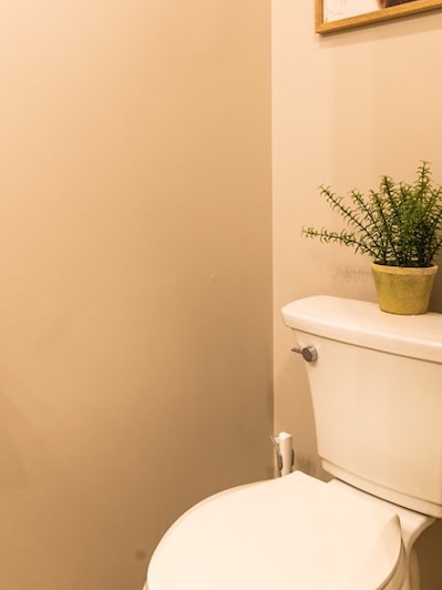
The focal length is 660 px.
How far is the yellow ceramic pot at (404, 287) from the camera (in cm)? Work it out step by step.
Edge pixels: (371, 272), (437, 272)
Real size ≈ 13.9 cm
Size in pixels = 437 - 371 = 66 px
Depth = focal length · real size / size in pixels = 660 · 13.9 / 66 = 139.0 cm
